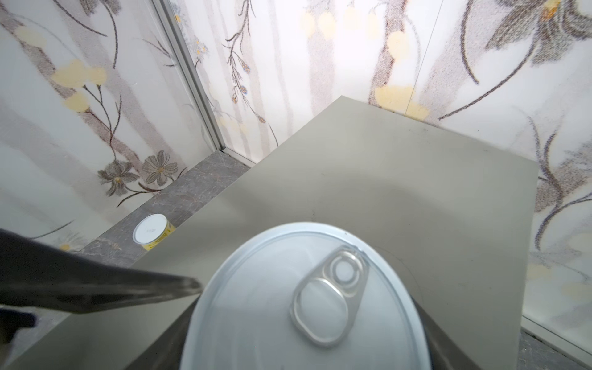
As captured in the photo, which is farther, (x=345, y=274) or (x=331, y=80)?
(x=331, y=80)

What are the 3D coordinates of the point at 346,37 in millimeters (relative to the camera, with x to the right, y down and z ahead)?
(66, -208, 331)

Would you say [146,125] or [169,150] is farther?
[169,150]

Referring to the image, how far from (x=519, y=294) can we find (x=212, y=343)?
16.9 centimetres

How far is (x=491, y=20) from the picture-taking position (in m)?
0.232

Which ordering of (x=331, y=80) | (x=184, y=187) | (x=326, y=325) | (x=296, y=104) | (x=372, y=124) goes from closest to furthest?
(x=326, y=325) < (x=372, y=124) < (x=331, y=80) < (x=296, y=104) < (x=184, y=187)

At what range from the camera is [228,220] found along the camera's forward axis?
0.167 meters

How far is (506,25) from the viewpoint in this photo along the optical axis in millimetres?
227

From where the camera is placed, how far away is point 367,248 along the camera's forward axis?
83 millimetres

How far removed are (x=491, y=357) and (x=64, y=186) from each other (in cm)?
79.0

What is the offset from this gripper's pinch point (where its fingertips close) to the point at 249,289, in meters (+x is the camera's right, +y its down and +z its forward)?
(-0.019, -0.013, -0.020)

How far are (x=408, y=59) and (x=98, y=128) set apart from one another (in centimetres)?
69.4

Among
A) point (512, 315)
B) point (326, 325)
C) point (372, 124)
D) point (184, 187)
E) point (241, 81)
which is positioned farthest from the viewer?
point (184, 187)

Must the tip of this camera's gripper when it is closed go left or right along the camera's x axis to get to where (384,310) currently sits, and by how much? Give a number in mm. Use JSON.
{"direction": "right", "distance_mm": 27}

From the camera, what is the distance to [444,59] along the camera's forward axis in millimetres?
277

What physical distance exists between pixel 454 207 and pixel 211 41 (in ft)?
1.950

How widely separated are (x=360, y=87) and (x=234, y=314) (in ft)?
1.226

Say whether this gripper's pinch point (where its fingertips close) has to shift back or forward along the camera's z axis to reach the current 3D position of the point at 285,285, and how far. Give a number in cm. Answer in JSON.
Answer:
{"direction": "back", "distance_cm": 1.9}

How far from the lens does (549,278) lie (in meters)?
0.364

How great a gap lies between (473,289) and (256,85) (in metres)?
0.526

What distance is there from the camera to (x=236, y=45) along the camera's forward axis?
0.473 m

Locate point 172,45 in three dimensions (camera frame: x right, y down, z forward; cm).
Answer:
(-35.1, -33.1, 55.7)

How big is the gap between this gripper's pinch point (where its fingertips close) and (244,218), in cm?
8.9

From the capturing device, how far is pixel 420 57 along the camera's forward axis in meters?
0.291

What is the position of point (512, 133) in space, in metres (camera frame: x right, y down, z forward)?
(0.280, -0.055, 0.280)

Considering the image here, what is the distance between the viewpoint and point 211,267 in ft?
0.471

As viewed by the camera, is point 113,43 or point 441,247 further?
point 113,43
